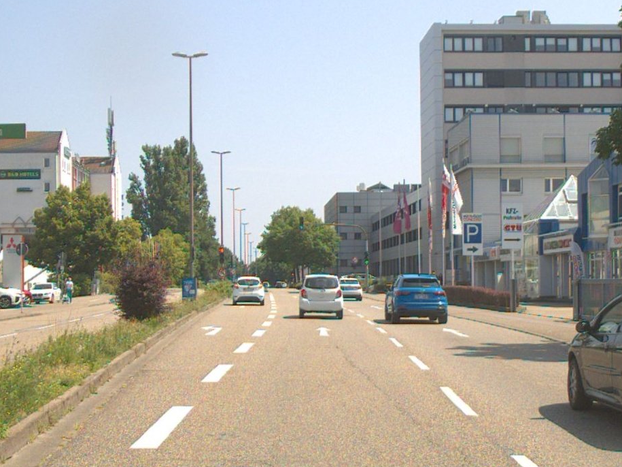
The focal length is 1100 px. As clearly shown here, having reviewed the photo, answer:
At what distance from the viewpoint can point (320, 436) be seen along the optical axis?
36.1ft

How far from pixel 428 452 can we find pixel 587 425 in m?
2.69

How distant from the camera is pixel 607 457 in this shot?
9.64 metres

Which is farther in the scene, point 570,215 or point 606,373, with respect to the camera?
point 570,215

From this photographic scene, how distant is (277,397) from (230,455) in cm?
495

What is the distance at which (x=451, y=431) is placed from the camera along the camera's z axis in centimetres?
1126

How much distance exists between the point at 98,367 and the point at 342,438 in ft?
21.4

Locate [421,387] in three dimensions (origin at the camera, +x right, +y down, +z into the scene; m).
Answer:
(1.60, 2.13, 15.90)

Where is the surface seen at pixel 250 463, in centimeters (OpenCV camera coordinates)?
(-51, 186, 927)

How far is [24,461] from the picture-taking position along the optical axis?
31.0 ft

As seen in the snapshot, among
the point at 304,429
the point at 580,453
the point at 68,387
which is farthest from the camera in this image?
the point at 68,387

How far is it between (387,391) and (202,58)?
32.4 m

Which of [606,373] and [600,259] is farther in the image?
[600,259]

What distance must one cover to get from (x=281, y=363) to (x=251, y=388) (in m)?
4.85

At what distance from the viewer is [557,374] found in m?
18.3

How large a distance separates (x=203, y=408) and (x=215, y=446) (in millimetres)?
2904

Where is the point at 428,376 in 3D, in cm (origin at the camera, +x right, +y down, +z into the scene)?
(191, 220, 1770)

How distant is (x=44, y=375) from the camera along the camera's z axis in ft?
42.9

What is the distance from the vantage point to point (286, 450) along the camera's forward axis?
1013 centimetres

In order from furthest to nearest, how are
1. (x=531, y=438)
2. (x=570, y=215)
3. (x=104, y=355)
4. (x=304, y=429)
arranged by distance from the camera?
(x=570, y=215), (x=104, y=355), (x=304, y=429), (x=531, y=438)

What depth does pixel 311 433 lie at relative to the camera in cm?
1108

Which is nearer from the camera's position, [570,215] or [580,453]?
[580,453]

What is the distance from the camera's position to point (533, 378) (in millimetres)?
17483
